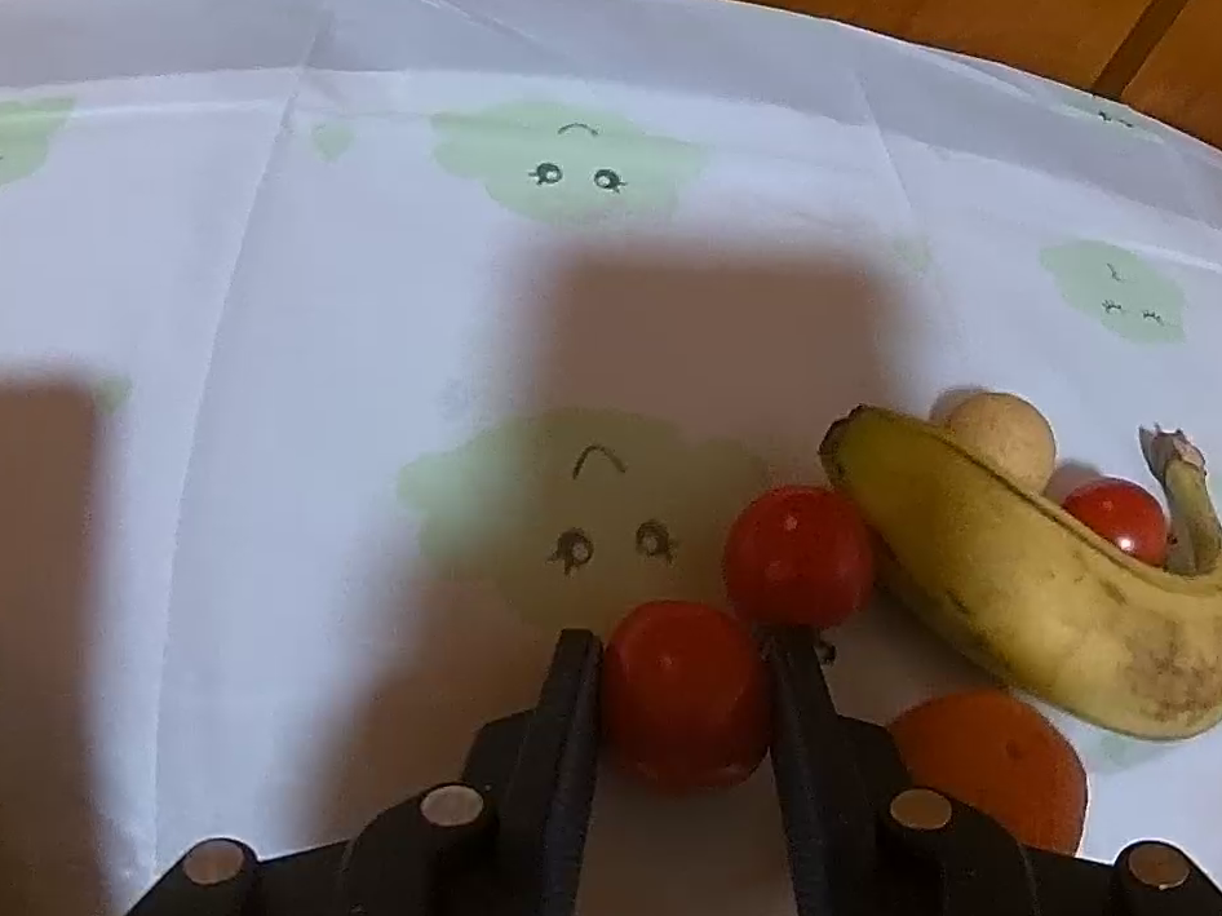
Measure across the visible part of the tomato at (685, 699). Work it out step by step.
Real span ≈ 2.9 cm
Edges: (685, 601), (685, 790)
Apparent span = 790 - 601 = 189 px
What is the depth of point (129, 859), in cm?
8.8
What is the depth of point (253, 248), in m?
0.148
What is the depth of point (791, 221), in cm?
19.6
